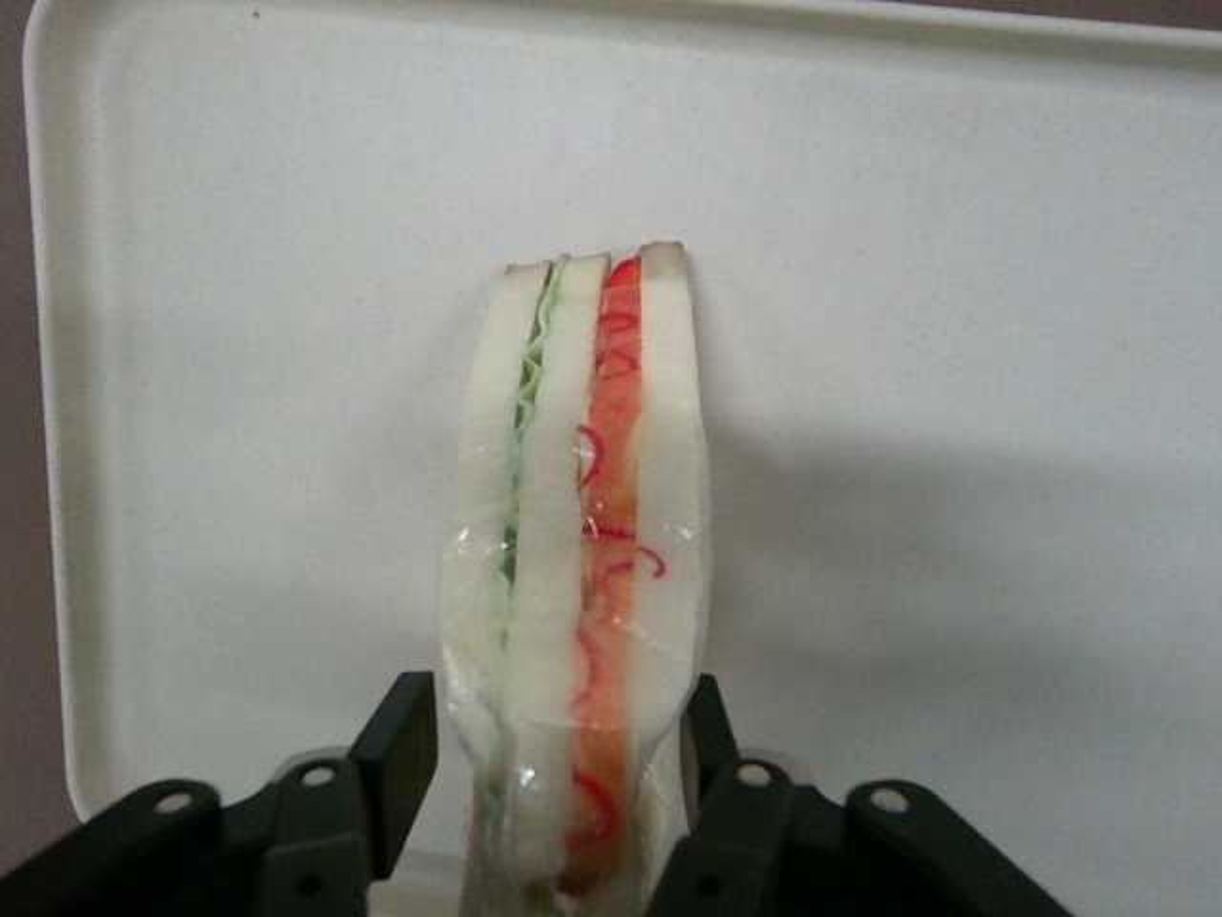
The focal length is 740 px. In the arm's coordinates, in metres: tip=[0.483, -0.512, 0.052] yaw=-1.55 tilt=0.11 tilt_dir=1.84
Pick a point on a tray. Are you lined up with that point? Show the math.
Tray: pixel (953, 287)
Going straight down, the gripper lands at: (561, 705)
Gap right in the image ≈ 0.092 m
Gap up in the image ≈ 0.091 m
Image right, in the arm's axes = (cos(yaw), sin(yaw)) = (cos(-1.55), sin(-1.55)) = (0.021, -1.000)
Image up, in the arm's axes = (-sin(yaw), cos(yaw)) = (1.000, 0.021)
Move = gap right · image right + gap up · image up = 0.092 · (0.021, -1.000) + 0.091 · (1.000, 0.021) = (0.093, -0.090) m
Goal = tip + move = (0.483, -0.512) + (0.093, -0.090) = (0.576, -0.602) m
Distance to move = √(0.093² + (-0.090)²) = 0.129 m
Lined up (within 0.02 m)? 0.129 ≥ 0.02, so no
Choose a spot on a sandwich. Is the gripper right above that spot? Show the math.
Sandwich: pixel (571, 478)
Going straight down, the gripper lands at: (561, 705)
Gap right in the image ≈ 0.005 m
Gap up in the image ≈ 0.053 m
Image right, in the arm's axes = (cos(yaw), sin(yaw)) = (cos(-1.55), sin(-1.55)) = (0.021, -1.000)
Image up, in the arm's axes = (-sin(yaw), cos(yaw)) = (1.000, 0.021)
Move = gap right · image right + gap up · image up = 0.005 · (0.021, -1.000) + 0.053 · (1.000, 0.021) = (0.053, -0.004) m
Goal = tip + move = (0.483, -0.512) + (0.053, -0.004) = (0.536, -0.516) m
Distance to move = √(0.053² + (-0.004)²) = 0.053 m
Lined up (within 0.02 m)? 0.053 ≥ 0.02, so no
